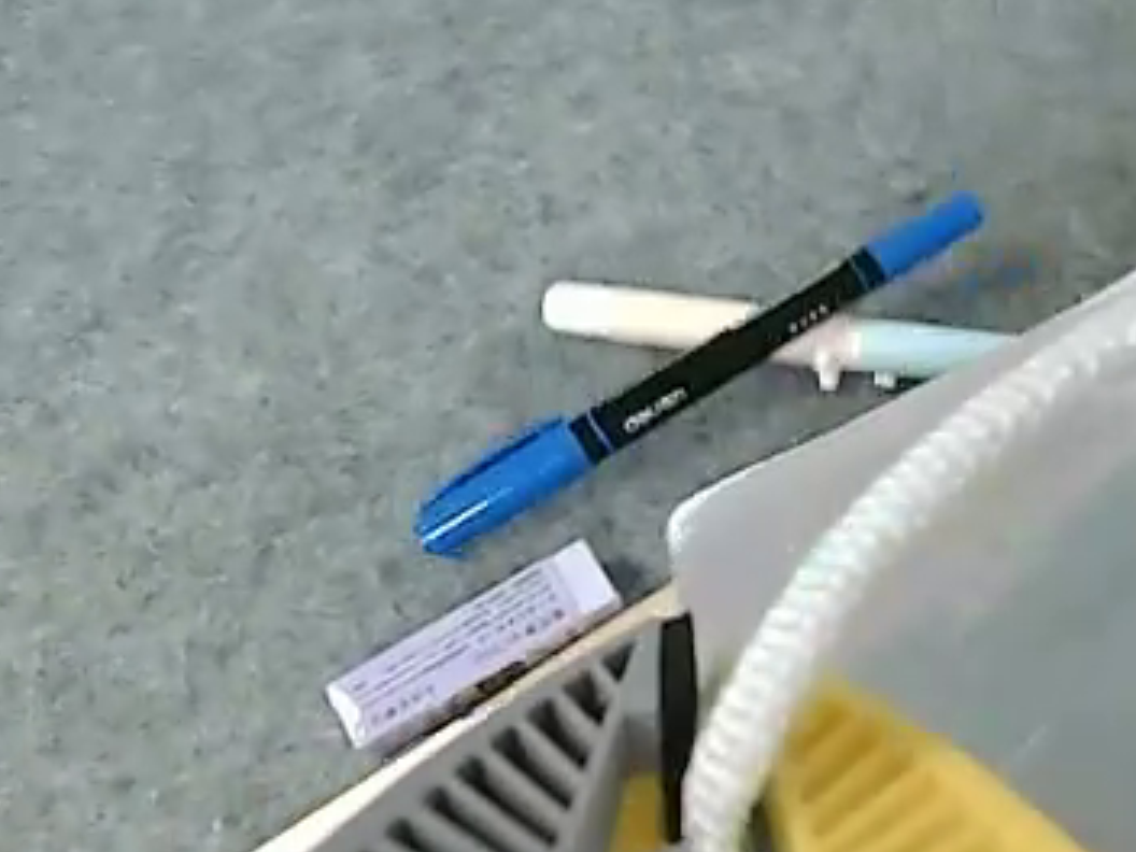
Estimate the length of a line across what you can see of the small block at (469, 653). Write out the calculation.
Physical span ≈ 6.2 cm
Opposite edges: (340, 729), (605, 574)
Span in the image = √((605 - 340)² + (729 - 574)²) = 307 px
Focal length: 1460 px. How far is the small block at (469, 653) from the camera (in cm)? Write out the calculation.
Distance = focal length × physical span / span in the image = 1460 × 6.2 / 307 = 29.5 cm
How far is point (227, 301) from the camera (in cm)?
34.2
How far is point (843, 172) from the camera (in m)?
0.350
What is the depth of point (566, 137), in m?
0.355
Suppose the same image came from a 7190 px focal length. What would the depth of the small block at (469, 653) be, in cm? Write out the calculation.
Distance = focal length × physical span / span in the image = 7190 × 6.2 / 307 = 145.2 cm
